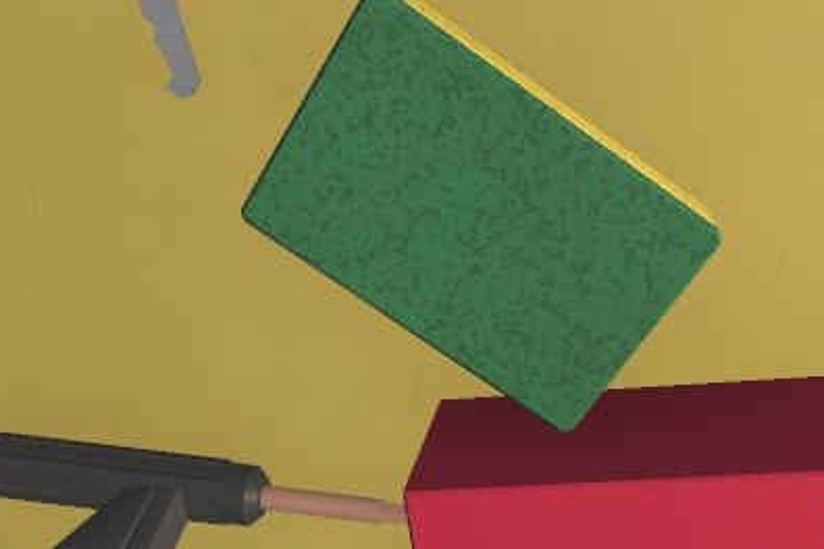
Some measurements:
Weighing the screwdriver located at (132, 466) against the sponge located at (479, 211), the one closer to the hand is the sponge.
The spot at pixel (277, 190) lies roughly 13 cm from the fingertips.
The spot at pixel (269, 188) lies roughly 13 cm from the fingertips.
